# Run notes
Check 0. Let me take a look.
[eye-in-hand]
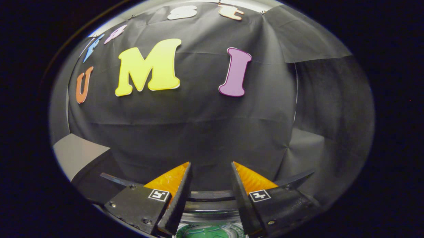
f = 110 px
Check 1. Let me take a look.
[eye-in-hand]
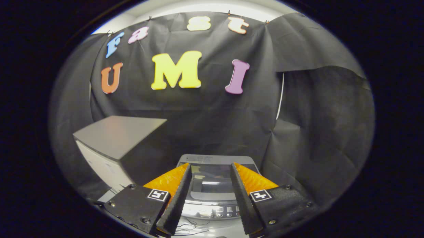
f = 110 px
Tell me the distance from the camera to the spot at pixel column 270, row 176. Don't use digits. sixty-four centimetres
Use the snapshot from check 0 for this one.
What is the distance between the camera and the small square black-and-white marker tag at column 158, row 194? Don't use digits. six centimetres
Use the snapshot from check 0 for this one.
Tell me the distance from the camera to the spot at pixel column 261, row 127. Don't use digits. fifty-five centimetres
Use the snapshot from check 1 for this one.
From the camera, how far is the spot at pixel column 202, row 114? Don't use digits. eighty centimetres
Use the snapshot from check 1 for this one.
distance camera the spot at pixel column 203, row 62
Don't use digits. sixty-five centimetres
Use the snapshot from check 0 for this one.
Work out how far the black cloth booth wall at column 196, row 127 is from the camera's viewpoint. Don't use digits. fifty-three centimetres
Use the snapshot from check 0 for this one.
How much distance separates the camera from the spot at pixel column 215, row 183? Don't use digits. sixty-two centimetres
